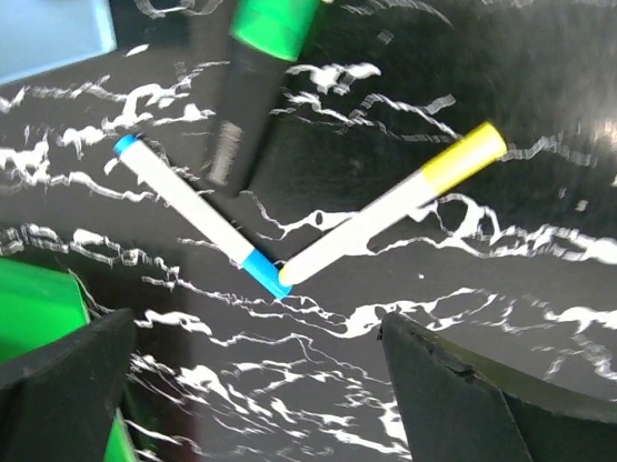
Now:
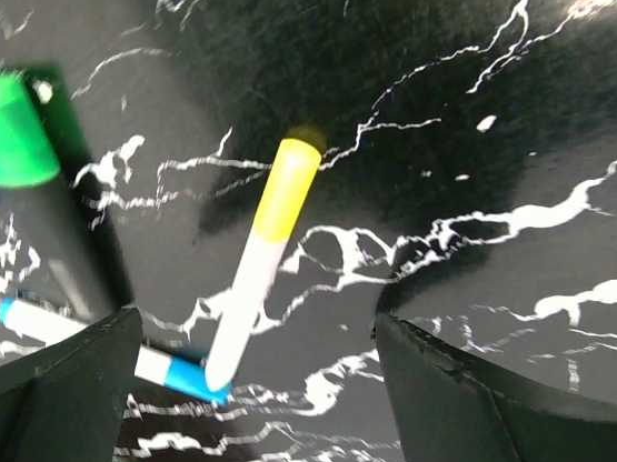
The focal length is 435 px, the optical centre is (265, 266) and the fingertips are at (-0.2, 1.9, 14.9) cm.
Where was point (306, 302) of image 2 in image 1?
[406, 247]
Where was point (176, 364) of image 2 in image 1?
[255, 255]
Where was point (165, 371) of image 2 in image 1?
[244, 256]
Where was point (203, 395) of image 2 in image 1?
[273, 286]
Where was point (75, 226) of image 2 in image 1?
[267, 104]
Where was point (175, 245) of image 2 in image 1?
[333, 159]
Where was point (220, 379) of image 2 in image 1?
[293, 280]
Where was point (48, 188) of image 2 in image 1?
[276, 65]
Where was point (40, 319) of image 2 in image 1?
[153, 166]
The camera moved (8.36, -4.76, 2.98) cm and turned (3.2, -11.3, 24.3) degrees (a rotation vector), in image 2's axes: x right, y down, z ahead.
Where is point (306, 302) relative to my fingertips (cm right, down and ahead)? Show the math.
In image 1: (406, 247)
Lens distortion: small
Without the rotation = (406, 247) rotated by (-3.2, 11.3, -24.3) degrees = (487, 190)
Disparity in x = 487 - 306 = 181 px
Pixels from centre = 487 - 265 = 222 px
Depth = (focal length * move right - pixels from centre * move ahead) / disparity = (435 * 8.36 - 222 * 2.98) / 181 = (3636.6 - 661.56) / 181 = 2975.04 / 181 = 16.4 cm
Right of the camera = (x - centre x) * depth / focal length = (306 - 265) * 16.4 / 435 = 1.5 cm
Down from the camera = (y - centre y) * depth / focal length = (302 - 266) * 16.4 / 435 = 1.4 cm
Offset = (right, down, depth) - fingertips = (1.5, 1.4, 16.4) - (-0.2, 1.9, 14.9) = (1.7, -0.5, 1.5) cm
Between the fingers? maybe
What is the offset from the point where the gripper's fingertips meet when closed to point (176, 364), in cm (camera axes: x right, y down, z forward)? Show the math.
In image 1: (255, 255)
Lens distortion: small
Without the rotation = (255, 255) rotated by (-3.2, 11.3, -24.3) degrees = (340, 266)
Disparity in x = 340 - 176 = 164 px
Pixels from centre = 340 - 265 = 75 px
Depth = (focal length * move right - pixels from centre * move ahead) / disparity = (435 * 8.36 - 75 * 2.98) / 164 = (3636.6 - 223.5) / 164 = 3413.1 / 164 = 20.8 cm
Right of the camera = (x - centre x) * depth / focal length = (176 - 265) * 20.8 / 435 = -4.3 cm
Down from the camera = (y - centre y) * depth / focal length = (364 - 266) * 20.8 / 435 = 4.7 cm
Offset = (right, down, depth) - fingertips = (-4.3, 4.7, 20.8) - (-0.2, 1.9, 14.9) = (-4.1, 2.8, 5.9) cm
Between the fingers? no
